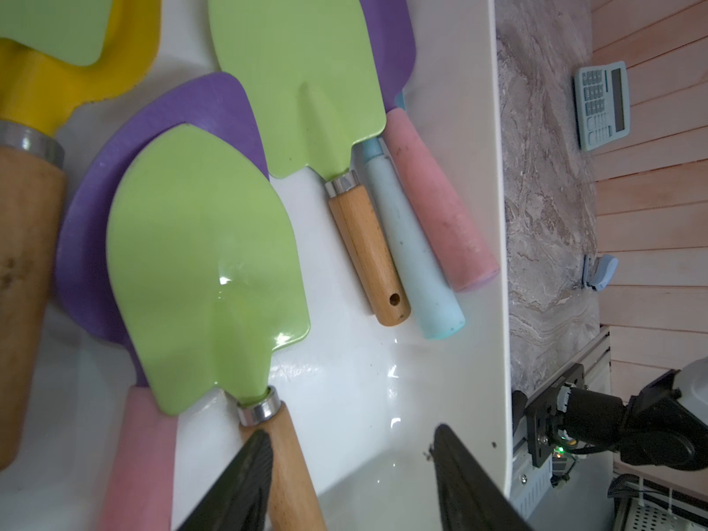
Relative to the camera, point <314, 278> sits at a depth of 163 mm.
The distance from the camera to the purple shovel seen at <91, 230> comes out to 94 mm.
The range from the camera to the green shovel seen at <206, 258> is 113 mm.
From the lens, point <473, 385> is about 172 mm away.
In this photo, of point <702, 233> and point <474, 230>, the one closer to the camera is point <474, 230>.
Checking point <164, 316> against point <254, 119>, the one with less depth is point <164, 316>.
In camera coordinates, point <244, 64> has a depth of 130 mm.
